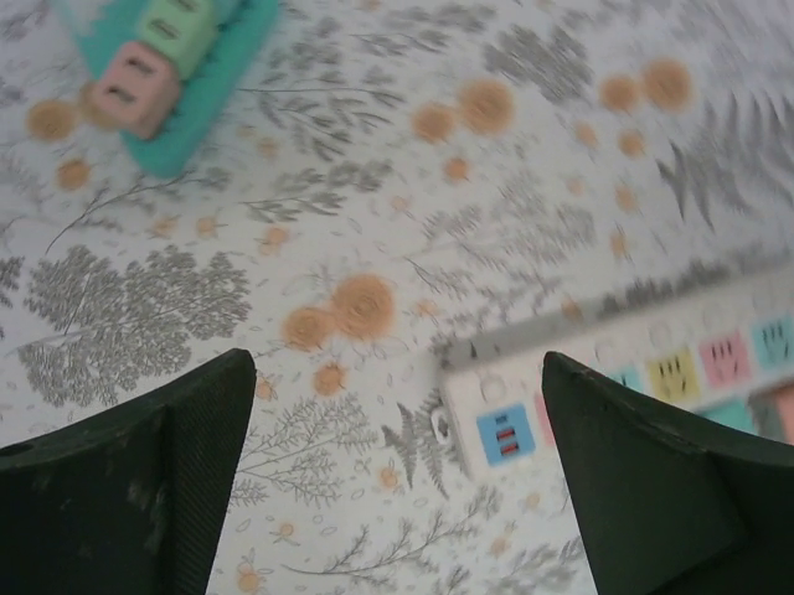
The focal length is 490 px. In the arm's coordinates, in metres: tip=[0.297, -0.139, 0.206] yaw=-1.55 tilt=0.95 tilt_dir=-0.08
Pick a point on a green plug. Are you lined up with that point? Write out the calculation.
Green plug: pixel (175, 25)
Where the gripper would land if it went straight down: (364, 346)
Error right in the image: about -0.106 m
Error up in the image: about 0.175 m
Image right, in the arm's axes = (cos(yaw), sin(yaw)) = (cos(-1.55), sin(-1.55)) = (0.021, -1.000)
Image up, in the arm's axes = (-sin(yaw), cos(yaw)) = (1.000, 0.021)
Move = error right * image right + error up * image up = -0.106 * (0.021, -1.000) + 0.175 * (1.000, 0.021) = (0.173, 0.110) m
Target = tip + move = (0.297, -0.139) + (0.173, 0.110) = (0.470, -0.029) m
Length of the move = sqrt(0.173^2 + 0.110^2) = 0.205 m
Lined up (within 0.02 m)? 0.205 >= 0.02, so no
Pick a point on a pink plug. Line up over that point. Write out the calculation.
Pink plug: pixel (130, 89)
Where the gripper would land if it went straight down: (364, 346)
Error right in the image: about -0.128 m
Error up in the image: about 0.138 m
Image right, in the arm's axes = (cos(yaw), sin(yaw)) = (cos(-1.55), sin(-1.55)) = (0.021, -1.000)
Image up, in the arm's axes = (-sin(yaw), cos(yaw)) = (1.000, 0.021)
Move = error right * image right + error up * image up = -0.128 * (0.021, -1.000) + 0.138 * (1.000, 0.021) = (0.135, 0.131) m
Target = tip + move = (0.297, -0.139) + (0.135, 0.131) = (0.432, -0.008) m
Length of the move = sqrt(0.135^2 + 0.131^2) = 0.188 m
Lined up to begin with (within 0.02 m)? 0.188 >= 0.02, so no
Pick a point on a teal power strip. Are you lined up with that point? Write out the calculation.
Teal power strip: pixel (186, 87)
Where the gripper would land if it went straight down: (364, 346)
Error right in the image: about -0.113 m
Error up in the image: about 0.161 m
Image right, in the arm's axes = (cos(yaw), sin(yaw)) = (cos(-1.55), sin(-1.55)) = (0.021, -1.000)
Image up, in the arm's axes = (-sin(yaw), cos(yaw)) = (1.000, 0.021)
Move = error right * image right + error up * image up = -0.113 * (0.021, -1.000) + 0.161 * (1.000, 0.021) = (0.159, 0.116) m
Target = tip + move = (0.297, -0.139) + (0.159, 0.116) = (0.456, -0.023) m
Length of the move = sqrt(0.159^2 + 0.116^2) = 0.197 m
Lined up (within 0.02 m)? 0.197 >= 0.02, so no
